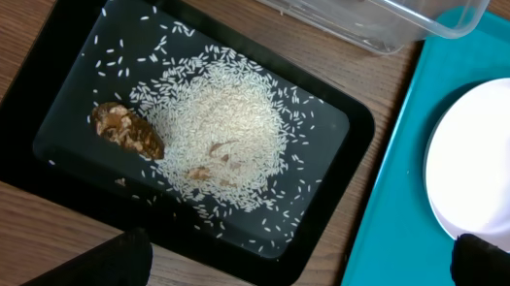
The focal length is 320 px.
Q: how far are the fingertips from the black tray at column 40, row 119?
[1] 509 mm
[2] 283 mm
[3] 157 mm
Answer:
[2]
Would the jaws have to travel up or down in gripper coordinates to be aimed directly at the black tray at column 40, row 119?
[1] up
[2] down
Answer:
[2]
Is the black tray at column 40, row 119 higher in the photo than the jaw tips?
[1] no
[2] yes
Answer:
[2]
